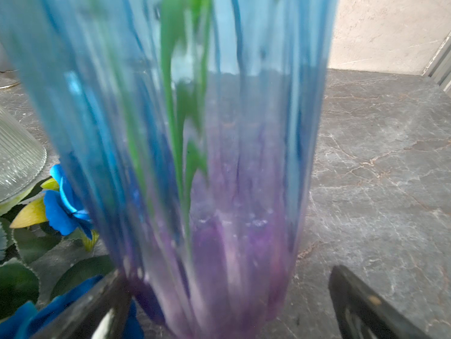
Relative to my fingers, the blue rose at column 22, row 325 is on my left.
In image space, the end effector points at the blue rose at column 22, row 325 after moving down.
